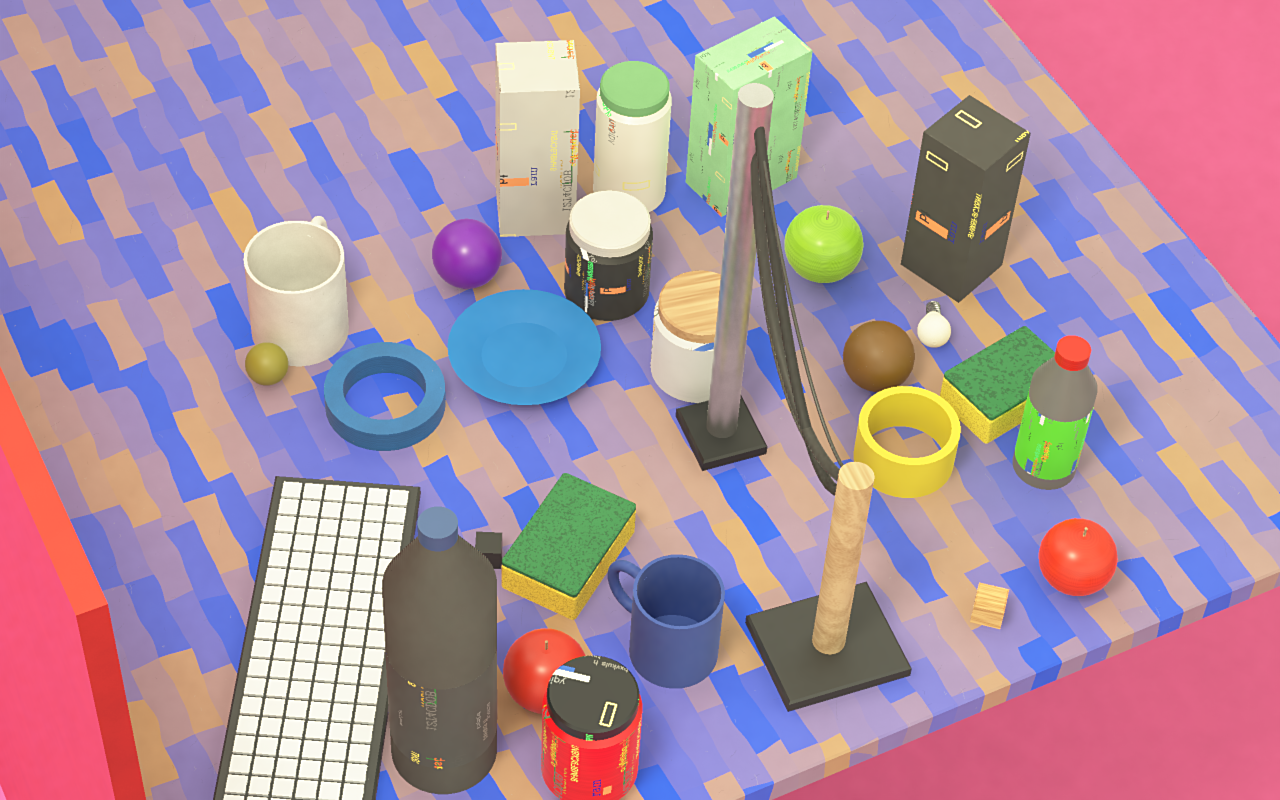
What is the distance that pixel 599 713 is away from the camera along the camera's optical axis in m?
2.077

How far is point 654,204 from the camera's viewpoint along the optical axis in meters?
2.581

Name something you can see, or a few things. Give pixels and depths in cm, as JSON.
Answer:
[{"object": "cube", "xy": [490, 547], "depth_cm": 229.2}, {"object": "bottle", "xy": [441, 657], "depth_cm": 200.5}]

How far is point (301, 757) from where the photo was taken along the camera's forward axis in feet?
7.081

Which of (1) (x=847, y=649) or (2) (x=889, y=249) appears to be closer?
(1) (x=847, y=649)

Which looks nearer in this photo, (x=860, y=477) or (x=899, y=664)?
(x=860, y=477)

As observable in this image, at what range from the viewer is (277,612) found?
224.6 centimetres

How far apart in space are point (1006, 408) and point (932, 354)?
0.392ft

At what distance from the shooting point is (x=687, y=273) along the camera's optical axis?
240.7 cm

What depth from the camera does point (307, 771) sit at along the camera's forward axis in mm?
2147

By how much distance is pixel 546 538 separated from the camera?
7.480 feet

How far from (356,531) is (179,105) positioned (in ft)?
1.924

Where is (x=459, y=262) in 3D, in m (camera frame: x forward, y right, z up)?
(2.468, -0.169, 0.129)

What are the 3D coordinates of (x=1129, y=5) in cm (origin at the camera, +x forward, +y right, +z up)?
(387.7, 72.2, 58.1)

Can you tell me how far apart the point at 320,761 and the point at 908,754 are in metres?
1.051

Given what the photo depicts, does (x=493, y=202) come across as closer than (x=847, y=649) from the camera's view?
No

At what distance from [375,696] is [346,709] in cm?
2.7

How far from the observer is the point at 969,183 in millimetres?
2417
